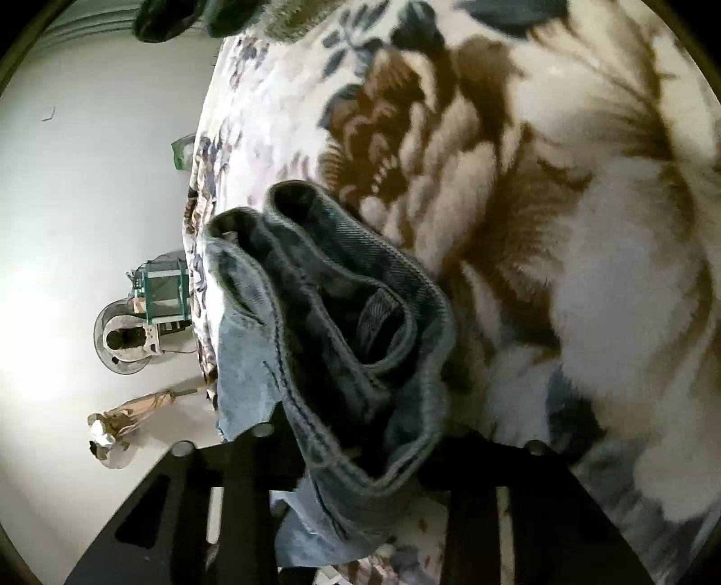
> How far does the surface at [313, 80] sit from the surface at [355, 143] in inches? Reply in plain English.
~3.6in
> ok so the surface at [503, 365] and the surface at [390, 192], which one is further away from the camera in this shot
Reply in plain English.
The surface at [390, 192] is farther.
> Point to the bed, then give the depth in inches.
[586, 270], 2.7in
